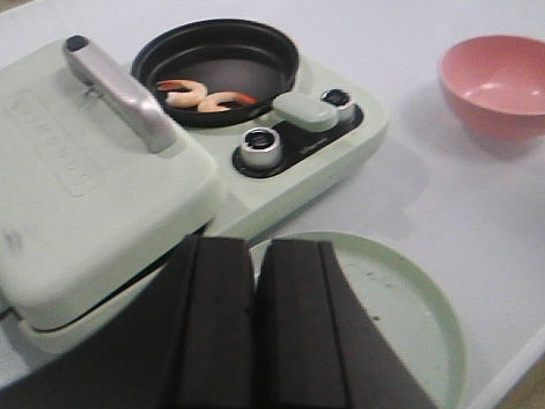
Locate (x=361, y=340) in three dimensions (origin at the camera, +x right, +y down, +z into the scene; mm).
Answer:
(13, 20, 86)

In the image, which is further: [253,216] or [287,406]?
[253,216]

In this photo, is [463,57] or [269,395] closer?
[269,395]

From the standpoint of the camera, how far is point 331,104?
48.7 centimetres

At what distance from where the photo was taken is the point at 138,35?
74.1 cm

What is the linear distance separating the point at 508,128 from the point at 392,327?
0.728 ft

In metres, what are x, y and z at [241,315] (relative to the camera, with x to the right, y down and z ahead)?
(-0.005, 0.017, 0.090)

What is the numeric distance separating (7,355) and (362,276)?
275 millimetres

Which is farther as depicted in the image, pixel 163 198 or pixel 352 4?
pixel 352 4

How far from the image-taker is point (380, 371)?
3.09 inches

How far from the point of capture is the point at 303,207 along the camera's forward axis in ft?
1.682

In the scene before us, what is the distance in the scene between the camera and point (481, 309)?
17.18 inches

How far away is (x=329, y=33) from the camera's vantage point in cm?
71.6

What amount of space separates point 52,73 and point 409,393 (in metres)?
0.481

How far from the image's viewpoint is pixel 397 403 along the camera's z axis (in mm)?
72

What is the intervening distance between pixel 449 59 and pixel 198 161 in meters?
0.307

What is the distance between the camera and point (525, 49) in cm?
58.5

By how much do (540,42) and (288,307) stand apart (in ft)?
1.908

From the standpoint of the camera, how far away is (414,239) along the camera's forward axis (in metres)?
0.483

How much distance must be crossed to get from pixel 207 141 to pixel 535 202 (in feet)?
0.950

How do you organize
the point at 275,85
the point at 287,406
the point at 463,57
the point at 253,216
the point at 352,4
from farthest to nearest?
1. the point at 352,4
2. the point at 463,57
3. the point at 275,85
4. the point at 253,216
5. the point at 287,406

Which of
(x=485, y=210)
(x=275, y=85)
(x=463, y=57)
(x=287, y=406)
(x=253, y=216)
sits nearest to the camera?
(x=287, y=406)

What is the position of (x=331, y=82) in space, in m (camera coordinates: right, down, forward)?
(0.057, -0.117, 0.542)
